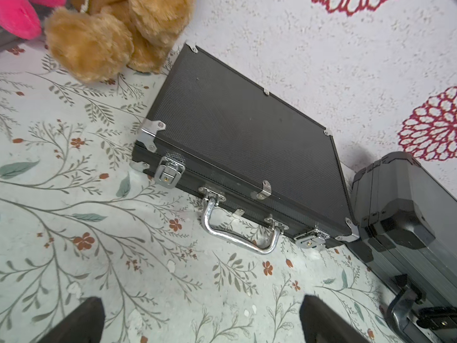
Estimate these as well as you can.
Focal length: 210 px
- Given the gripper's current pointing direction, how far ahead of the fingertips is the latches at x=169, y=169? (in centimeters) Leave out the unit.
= 14.3
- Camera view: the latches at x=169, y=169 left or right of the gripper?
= left
